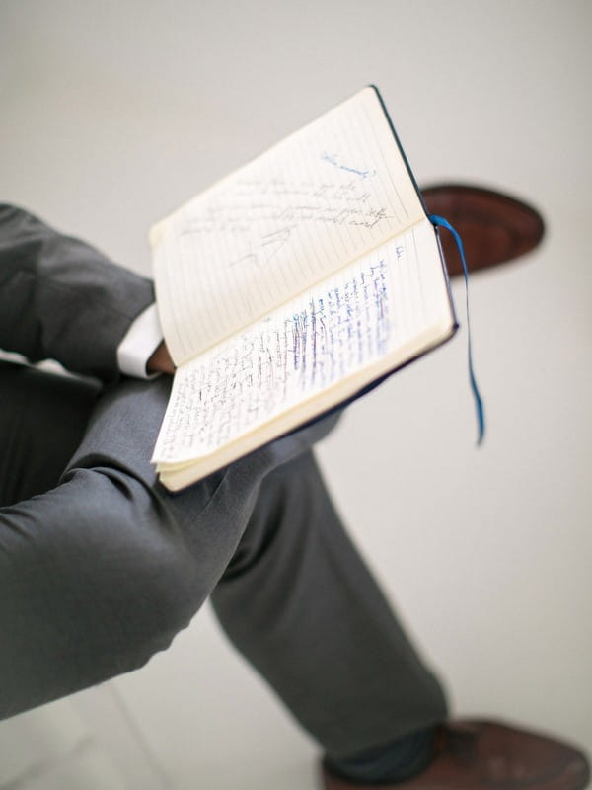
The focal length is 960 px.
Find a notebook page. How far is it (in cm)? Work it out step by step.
Location: (307, 348)
Edges: (153, 457), (440, 265)
Size in pixels = sqrt((440 - 153)**2 + (457 - 265)**2) = 345 px
Physical size ~ 20.3 cm
Distance = focal length * physical size / size in pixels = 960 * 20.3 / 345 = 56.5 cm
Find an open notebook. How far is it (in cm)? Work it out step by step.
Location: (292, 288)
Edges: (162, 481), (396, 137)
Size in pixels = sqrt((396 - 162)**2 + (481 - 137)**2) = 416 px
Physical size ~ 27.0 cm
Distance = focal length * physical size / size in pixels = 960 * 27.0 / 416 = 62.3 cm
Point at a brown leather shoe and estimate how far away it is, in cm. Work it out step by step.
Location: (483, 225)
Edges: (425, 204), (539, 243)
Size in pixels = sqrt((539 - 425)**2 + (243 - 204)**2) = 120 px
Physical size ~ 13.8 cm
Distance = focal length * physical size / size in pixels = 960 * 13.8 / 120 = 110.4 cm
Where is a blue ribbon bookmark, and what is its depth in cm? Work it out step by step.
Location: (470, 353)
Edges: (446, 220), (481, 441)
Size in pixels = sqrt((481 - 446)**2 + (441 - 220)**2) = 224 px
Physical size ~ 14.1 cm
Distance = focal length * physical size / size in pixels = 960 * 14.1 / 224 = 60.4 cm
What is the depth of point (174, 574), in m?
0.553
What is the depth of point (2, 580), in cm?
52.2
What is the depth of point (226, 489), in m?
0.596
